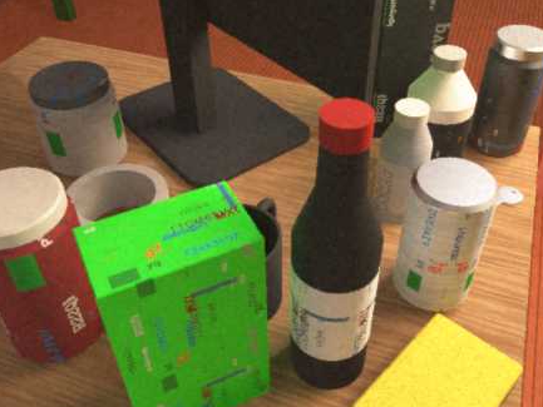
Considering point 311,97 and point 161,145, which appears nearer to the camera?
point 161,145

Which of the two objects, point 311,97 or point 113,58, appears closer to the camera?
point 311,97

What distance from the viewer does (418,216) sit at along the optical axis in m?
0.437

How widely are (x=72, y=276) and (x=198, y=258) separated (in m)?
0.145

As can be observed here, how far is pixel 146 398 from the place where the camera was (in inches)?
14.69

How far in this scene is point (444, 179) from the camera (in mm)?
435

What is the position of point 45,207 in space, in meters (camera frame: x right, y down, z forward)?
(-0.151, 0.002, 0.385)

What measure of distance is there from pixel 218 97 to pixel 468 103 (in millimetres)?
326

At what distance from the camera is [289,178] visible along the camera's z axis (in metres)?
0.632

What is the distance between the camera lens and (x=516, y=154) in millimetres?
657

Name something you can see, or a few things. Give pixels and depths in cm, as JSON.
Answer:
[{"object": "jar", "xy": [29, 262], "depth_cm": 38.4}, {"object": "bottle", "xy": [400, 158], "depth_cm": 52.0}, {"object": "box", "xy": [410, 26], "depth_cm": 59.3}]

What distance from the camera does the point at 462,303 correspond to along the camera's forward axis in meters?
0.499

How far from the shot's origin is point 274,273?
459 millimetres

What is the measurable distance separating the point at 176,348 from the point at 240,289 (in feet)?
0.180

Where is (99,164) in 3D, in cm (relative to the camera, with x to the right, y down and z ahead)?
(-18.9, -4.3, 63.1)

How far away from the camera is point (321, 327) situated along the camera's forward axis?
390 millimetres

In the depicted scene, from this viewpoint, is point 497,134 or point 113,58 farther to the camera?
point 113,58
